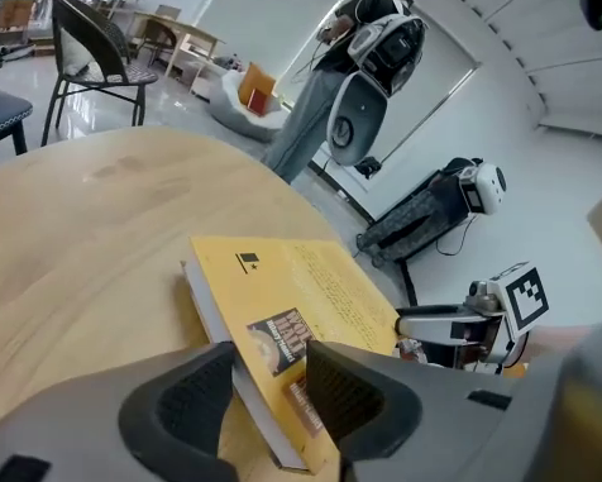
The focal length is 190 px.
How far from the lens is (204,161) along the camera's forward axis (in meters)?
0.26

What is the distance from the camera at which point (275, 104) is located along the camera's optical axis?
1.99 meters

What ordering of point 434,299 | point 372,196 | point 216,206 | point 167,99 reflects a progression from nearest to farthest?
point 216,206
point 167,99
point 434,299
point 372,196

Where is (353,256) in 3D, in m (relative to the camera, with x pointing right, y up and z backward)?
(0.438, -0.124, -1.585)

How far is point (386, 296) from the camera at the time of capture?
5.185 feet

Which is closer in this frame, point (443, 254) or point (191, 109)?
point (191, 109)

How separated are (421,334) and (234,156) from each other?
0.40 metres

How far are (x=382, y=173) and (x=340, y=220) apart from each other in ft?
3.08

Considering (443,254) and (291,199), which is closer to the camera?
(291,199)

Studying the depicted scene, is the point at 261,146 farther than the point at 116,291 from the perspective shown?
Yes

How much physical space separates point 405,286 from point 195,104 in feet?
9.88

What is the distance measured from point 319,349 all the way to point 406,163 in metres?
2.59

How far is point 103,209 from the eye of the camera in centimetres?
12.0

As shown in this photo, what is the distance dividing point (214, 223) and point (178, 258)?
67 mm

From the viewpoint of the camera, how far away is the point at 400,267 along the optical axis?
2.37m

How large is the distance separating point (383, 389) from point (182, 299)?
0.487 feet

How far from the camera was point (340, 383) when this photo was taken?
0.07 m

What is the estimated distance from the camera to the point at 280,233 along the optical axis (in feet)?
0.92

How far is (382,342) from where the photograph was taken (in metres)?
0.18

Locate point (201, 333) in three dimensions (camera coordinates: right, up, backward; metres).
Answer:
(-0.077, -0.073, -0.128)

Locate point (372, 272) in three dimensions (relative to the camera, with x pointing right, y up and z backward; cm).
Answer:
(63.6, -27.4, -166.1)

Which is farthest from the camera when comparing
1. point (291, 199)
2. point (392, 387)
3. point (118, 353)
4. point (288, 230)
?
point (291, 199)

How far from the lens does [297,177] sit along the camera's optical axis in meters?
1.87
